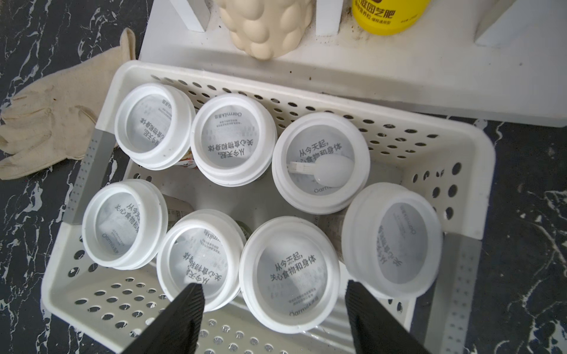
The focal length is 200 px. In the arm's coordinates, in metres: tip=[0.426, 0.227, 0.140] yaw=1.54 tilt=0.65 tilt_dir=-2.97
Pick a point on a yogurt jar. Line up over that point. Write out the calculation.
Yogurt jar: at (290, 273)
Where the gripper would land: (286, 268)
Error right in the picture ≈ 0.003 m
Error up in the picture ≈ -0.003 m
Picture right, in the arm's axes = (cos(yaw), sin(yaw)) = (cos(1.54), sin(1.54)) = (0.031, 1.000)
Picture up, in the arm's axes = (-sin(yaw), cos(yaw)) = (-1.000, 0.031)
Move = error right × picture right + error up × picture up = 0.003 × (0.031, 1.000) + (-0.003) × (-1.000, 0.031) = (0.003, 0.003) m
New position = tip + move = (0.426, 0.227) + (0.003, 0.003) = (0.429, 0.230) m
Distance to move = √(0.003² + 0.003²) = 0.004 m
Lined up before the move (within 0.02 m)? 0.004 < 0.02, so yes
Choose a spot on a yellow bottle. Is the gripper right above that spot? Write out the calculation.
Yellow bottle: at (384, 17)
Where the gripper would land: (286, 268)
Error right in the picture ≈ 0.090 m
Error up in the picture ≈ 0.204 m
Picture right, in the arm's axes = (cos(yaw), sin(yaw)) = (cos(1.54), sin(1.54)) = (0.031, 1.000)
Picture up, in the arm's axes = (-sin(yaw), cos(yaw)) = (-1.000, 0.031)
Move = error right × picture right + error up × picture up = 0.090 × (0.031, 1.000) + 0.204 × (-1.000, 0.031) = (-0.201, 0.096) m
New position = tip + move = (0.426, 0.227) + (-0.201, 0.096) = (0.225, 0.323) m
Distance to move = √((-0.201)² + 0.096²) = 0.223 m
Lined up (within 0.02 m)? 0.223 ≥ 0.02, so no
